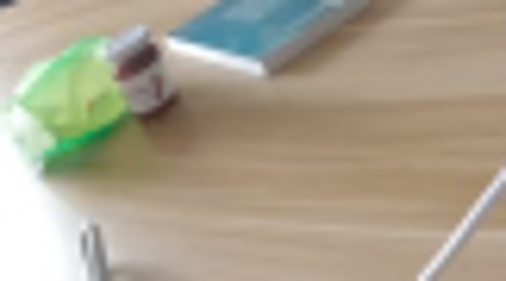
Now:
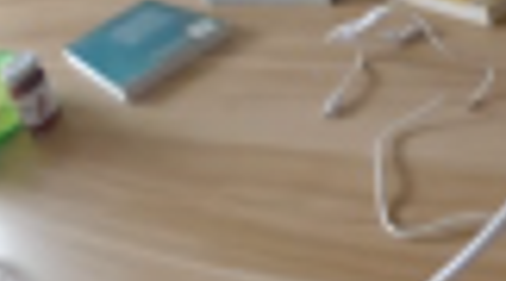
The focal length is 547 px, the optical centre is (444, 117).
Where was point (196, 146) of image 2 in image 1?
[377, 107]
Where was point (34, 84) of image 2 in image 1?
[145, 63]
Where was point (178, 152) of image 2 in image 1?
[354, 116]
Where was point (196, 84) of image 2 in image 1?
[350, 49]
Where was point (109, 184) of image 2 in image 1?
[269, 159]
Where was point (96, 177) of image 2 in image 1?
[248, 155]
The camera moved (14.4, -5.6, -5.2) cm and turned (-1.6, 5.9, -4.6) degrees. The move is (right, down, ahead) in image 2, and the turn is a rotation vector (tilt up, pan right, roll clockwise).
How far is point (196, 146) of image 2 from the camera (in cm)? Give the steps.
In image 1: (377, 107)
Lens distortion: too large to triangulate
Depth by eye ~ 50.3 cm
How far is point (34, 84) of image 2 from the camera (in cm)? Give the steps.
In image 1: (145, 63)
Lens distortion: too large to triangulate
Depth by eye ~ 51.5 cm
